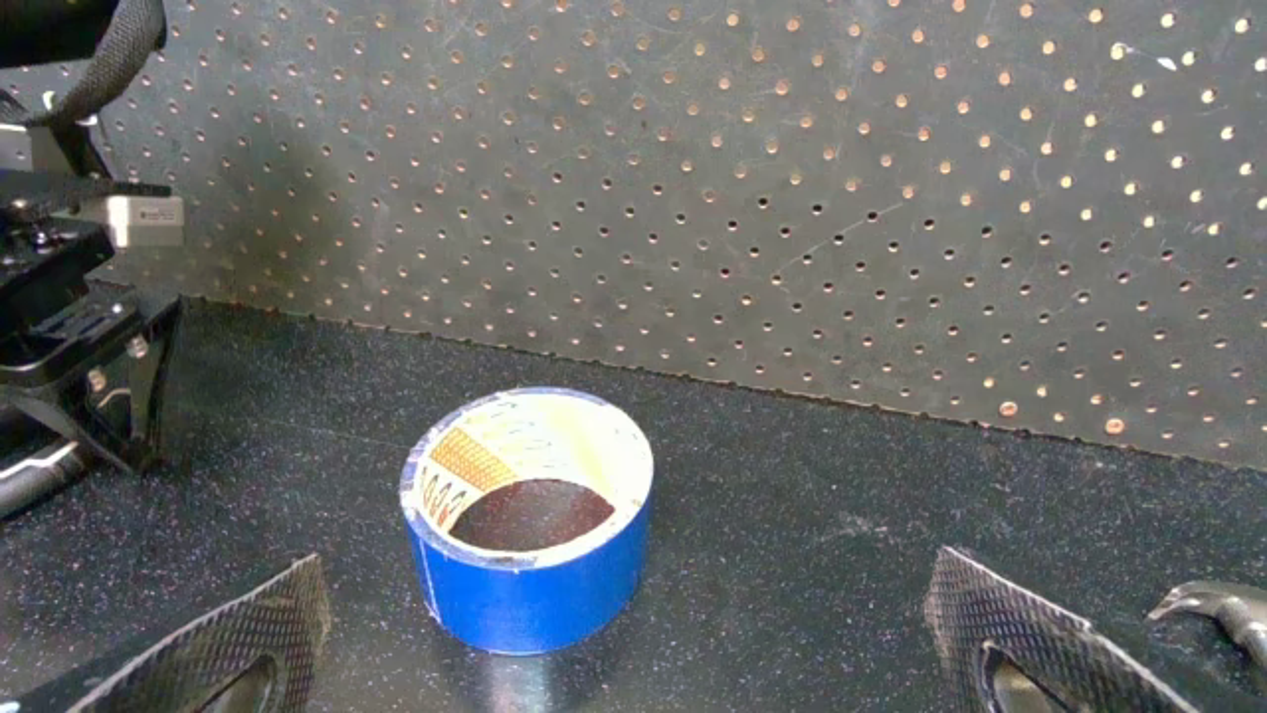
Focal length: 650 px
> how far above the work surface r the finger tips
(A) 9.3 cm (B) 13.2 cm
B
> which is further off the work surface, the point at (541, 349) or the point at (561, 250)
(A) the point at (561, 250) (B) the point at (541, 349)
A
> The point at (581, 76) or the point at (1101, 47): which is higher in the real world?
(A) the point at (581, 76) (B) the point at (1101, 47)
B
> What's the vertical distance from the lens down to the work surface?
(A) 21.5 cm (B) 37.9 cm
A
